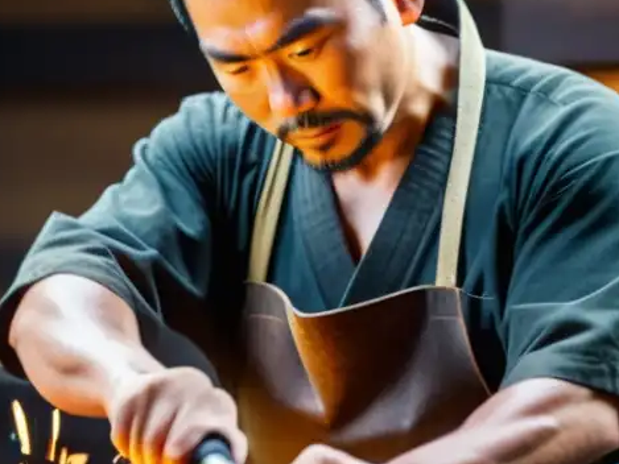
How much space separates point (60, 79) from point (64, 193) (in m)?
0.40

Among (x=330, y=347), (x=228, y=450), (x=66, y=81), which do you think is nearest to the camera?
(x=228, y=450)

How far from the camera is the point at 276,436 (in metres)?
3.41

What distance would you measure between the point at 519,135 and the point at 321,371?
447mm

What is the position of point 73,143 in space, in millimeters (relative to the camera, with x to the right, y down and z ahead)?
(-818, -309, 7862)

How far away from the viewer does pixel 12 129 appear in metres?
7.98

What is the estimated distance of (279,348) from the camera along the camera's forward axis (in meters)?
3.38

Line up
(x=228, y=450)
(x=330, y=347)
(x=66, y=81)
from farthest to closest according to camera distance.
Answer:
1. (x=66, y=81)
2. (x=330, y=347)
3. (x=228, y=450)

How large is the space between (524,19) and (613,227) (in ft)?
7.22

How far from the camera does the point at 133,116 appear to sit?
7805 mm

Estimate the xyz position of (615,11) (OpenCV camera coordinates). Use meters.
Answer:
(0.70, -0.50, 5.22)

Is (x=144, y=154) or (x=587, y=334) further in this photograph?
(x=144, y=154)

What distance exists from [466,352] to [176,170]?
58 cm

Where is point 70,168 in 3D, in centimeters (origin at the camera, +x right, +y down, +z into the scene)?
(-83, -22, 786)

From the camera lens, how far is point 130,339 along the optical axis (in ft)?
10.6

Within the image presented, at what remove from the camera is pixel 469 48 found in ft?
11.1

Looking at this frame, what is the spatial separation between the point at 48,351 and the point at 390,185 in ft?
1.86

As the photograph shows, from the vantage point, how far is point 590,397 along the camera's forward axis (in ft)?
9.69

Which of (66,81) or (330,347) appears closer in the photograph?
(330,347)

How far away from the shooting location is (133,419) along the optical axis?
282 centimetres

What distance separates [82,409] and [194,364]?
8.66 ft

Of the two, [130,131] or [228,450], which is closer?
[228,450]

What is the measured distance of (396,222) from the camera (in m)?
3.30
